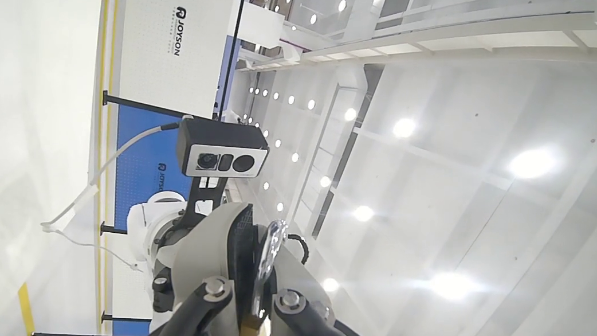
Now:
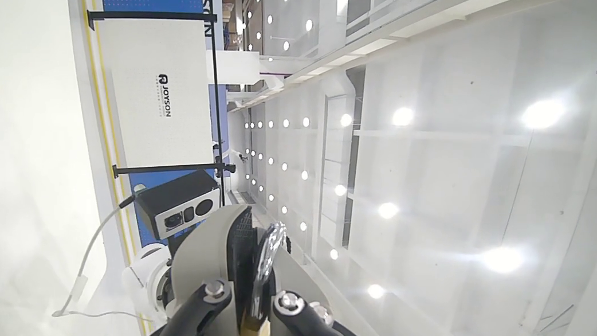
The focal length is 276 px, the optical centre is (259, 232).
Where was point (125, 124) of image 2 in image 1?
[127, 49]
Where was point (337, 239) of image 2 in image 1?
[309, 228]
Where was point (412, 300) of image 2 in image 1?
[361, 301]
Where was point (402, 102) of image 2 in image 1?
[407, 113]
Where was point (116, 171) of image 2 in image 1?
[106, 98]
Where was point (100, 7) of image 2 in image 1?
out of view
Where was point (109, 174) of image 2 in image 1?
[97, 98]
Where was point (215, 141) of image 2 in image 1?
[218, 98]
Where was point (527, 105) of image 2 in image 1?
[520, 152]
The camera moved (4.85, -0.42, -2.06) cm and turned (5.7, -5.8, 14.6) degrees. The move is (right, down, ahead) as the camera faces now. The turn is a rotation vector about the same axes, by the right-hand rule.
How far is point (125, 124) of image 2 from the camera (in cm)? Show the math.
In image 1: (127, 49)
Lens distortion: too large to triangulate
Estimated depth: about 278.3 cm
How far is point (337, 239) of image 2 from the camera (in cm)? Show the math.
In image 1: (309, 228)
Lens distortion: small
Without the rotation = (309, 228) rotated by (-5.7, 5.8, -14.6) degrees = (339, 239)
Shift in x = 339 - 337 = 2 px, too small to triangulate
Estimated depth: about 968.8 cm
